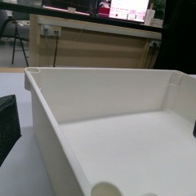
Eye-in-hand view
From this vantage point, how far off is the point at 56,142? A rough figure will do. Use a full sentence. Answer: Relative to the camera, the point at 56,142 sits at a depth of 12 centimetres.
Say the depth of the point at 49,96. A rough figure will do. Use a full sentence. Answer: From the lens, the point at 49,96 is about 25 centimetres away.
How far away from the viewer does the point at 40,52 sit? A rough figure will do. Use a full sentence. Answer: The point at 40,52 appears at a camera distance of 154 centimetres.
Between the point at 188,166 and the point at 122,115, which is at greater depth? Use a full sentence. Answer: Of the two, the point at 188,166 and the point at 122,115, the farther is the point at 122,115.
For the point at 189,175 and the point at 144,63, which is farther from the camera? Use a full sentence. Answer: Given the point at 189,175 and the point at 144,63, the farther one from the lens is the point at 144,63.
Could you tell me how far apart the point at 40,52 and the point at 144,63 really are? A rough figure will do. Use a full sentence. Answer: Taking depth into account, the point at 40,52 and the point at 144,63 are 105 centimetres apart.
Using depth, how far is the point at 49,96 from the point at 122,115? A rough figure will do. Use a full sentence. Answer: The segment joining the point at 49,96 and the point at 122,115 has a length of 14 centimetres.
